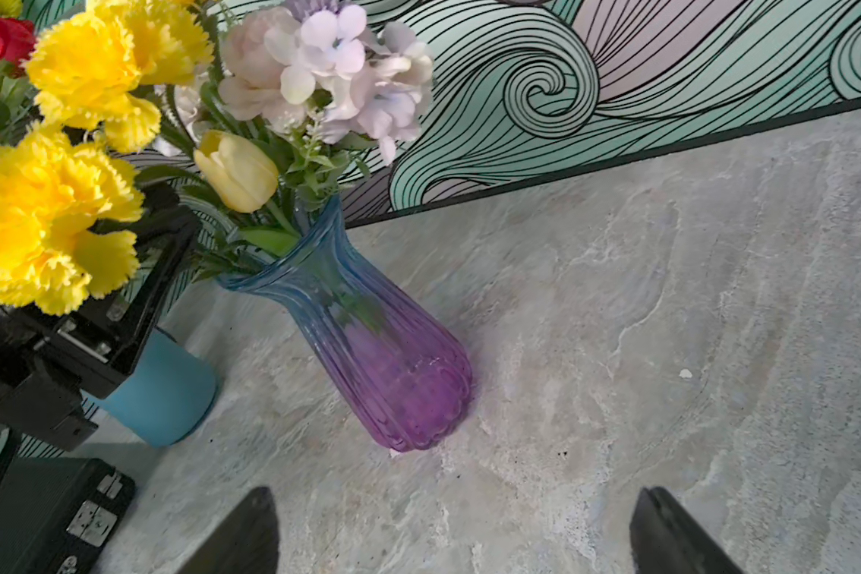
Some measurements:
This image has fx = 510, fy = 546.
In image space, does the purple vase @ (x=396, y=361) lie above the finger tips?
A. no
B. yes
B. yes
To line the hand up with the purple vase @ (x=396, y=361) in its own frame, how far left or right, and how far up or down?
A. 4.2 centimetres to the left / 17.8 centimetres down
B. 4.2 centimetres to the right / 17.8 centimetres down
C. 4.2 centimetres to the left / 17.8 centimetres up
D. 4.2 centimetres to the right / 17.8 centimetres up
A. 4.2 centimetres to the left / 17.8 centimetres down
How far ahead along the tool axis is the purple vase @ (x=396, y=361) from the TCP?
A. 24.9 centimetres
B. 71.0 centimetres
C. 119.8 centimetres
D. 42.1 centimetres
A. 24.9 centimetres
